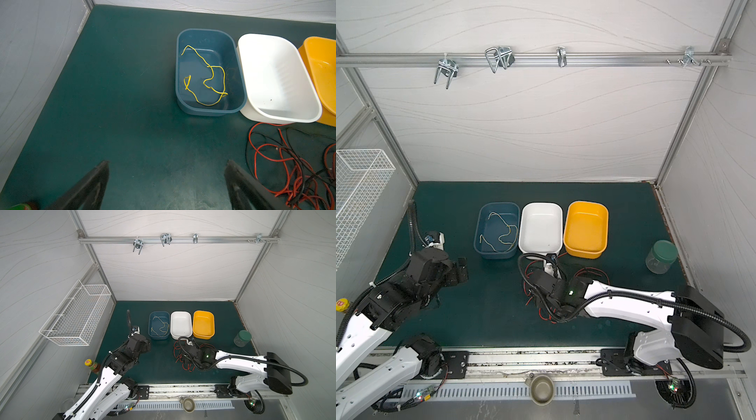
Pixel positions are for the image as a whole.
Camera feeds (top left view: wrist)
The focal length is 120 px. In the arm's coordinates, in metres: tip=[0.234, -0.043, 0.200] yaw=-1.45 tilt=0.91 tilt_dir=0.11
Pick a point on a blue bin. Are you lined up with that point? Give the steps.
Blue bin: at (209, 112)
Going straight down, the gripper lands at: (162, 163)
Offset right in the image ≈ 0.103 m
Offset up in the image ≈ 0.096 m
Image right, in the arm's axes = (cos(yaw), sin(yaw)) = (cos(-1.45), sin(-1.45)) = (0.121, -0.993)
Image up, in the arm's axes = (-sin(yaw), cos(yaw)) = (0.993, 0.121)
Move = offset right × image right + offset up × image up = 0.103 × (0.121, -0.993) + 0.096 × (0.993, 0.121) = (0.108, -0.091) m
New position = tip + move = (0.234, -0.043) + (0.108, -0.091) = (0.342, -0.134) m
Distance to move = √(0.108² + (-0.091)²) = 0.141 m
Lined up (within 0.02 m)? 0.141 ≥ 0.02, so no
